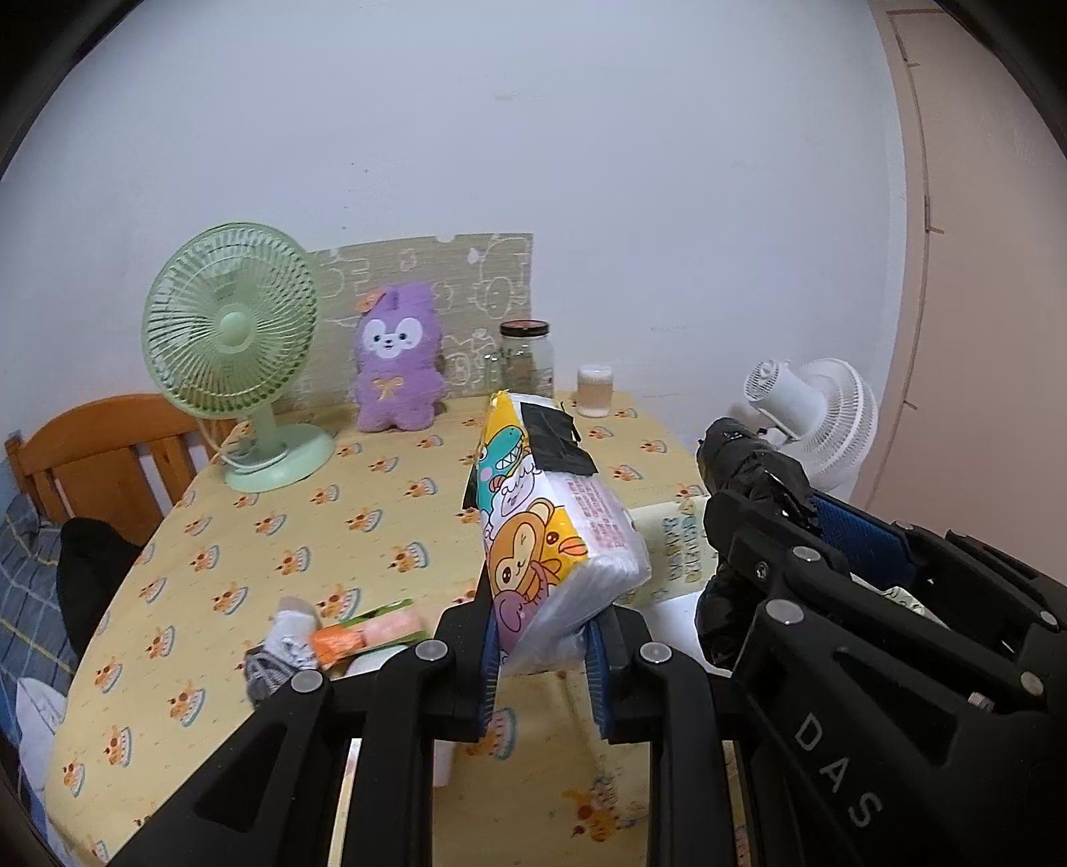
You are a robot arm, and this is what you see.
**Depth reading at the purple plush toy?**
Looks like 21.4 in.

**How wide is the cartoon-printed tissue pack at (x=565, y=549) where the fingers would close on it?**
My estimate is 1.4 in.

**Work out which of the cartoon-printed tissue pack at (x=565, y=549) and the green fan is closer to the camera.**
The cartoon-printed tissue pack is closer.

